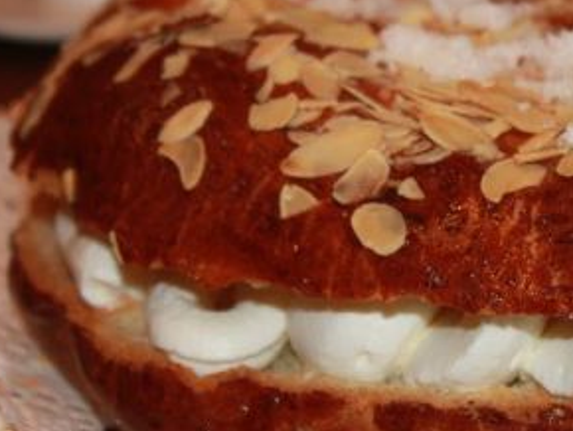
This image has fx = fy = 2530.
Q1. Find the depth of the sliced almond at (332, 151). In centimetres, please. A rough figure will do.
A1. Approximately 48 cm.

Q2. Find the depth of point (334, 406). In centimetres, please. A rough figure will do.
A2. Approximately 47 cm.

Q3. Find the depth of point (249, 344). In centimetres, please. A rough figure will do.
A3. Approximately 48 cm.

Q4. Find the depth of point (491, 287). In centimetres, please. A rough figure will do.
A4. Approximately 46 cm.

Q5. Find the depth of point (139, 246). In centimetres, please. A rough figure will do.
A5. Approximately 48 cm.

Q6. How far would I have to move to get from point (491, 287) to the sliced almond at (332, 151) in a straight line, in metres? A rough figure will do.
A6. Approximately 0.04 m.

